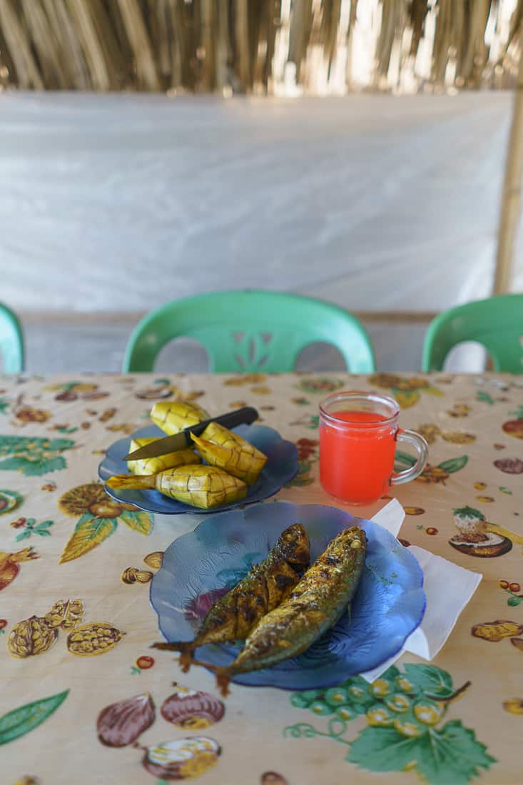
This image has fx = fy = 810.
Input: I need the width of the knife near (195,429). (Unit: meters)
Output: 0.018 m
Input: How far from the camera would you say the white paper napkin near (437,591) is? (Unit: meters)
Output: 0.681 m
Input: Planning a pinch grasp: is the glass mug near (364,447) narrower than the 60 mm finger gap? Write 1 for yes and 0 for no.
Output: 0
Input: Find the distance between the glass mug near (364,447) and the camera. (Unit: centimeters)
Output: 82.6 cm
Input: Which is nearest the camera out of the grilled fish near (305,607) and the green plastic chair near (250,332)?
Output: the grilled fish
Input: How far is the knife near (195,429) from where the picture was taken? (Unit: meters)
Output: 0.855 m
